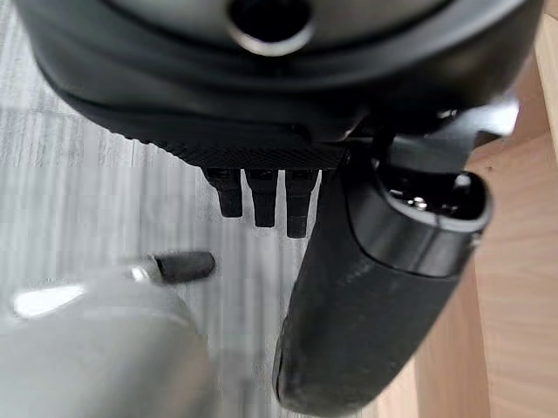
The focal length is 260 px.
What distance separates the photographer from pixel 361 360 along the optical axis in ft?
0.246

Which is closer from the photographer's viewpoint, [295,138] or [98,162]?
[295,138]

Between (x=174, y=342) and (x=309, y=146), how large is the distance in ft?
0.348

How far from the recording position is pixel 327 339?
0.075m

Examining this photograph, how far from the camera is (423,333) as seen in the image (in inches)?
2.72

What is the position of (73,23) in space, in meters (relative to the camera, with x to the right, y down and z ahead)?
(-0.032, -0.029, 0.039)

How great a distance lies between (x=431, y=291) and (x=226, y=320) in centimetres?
56.5

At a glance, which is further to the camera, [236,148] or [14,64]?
[14,64]

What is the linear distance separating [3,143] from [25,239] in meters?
0.193

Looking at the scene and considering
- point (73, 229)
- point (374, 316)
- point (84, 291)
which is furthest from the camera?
point (73, 229)

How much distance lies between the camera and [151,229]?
55.1 cm

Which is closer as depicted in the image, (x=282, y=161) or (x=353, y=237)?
(x=353, y=237)

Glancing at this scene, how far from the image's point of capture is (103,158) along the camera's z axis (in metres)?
0.550

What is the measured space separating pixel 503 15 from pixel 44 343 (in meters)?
0.152

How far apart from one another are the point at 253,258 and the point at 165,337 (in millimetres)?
486

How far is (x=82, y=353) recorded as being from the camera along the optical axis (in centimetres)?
9.5

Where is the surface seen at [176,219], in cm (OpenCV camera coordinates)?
(-24.7, 0.2, 56.8)

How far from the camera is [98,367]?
92 millimetres

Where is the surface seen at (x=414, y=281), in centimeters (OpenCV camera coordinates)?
(2.7, 1.4, 5.9)

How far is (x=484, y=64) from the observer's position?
0.145ft

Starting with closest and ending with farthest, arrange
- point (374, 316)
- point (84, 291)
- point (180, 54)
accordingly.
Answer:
1. point (180, 54)
2. point (374, 316)
3. point (84, 291)

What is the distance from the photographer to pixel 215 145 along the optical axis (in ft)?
0.210

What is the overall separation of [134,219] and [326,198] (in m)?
0.583
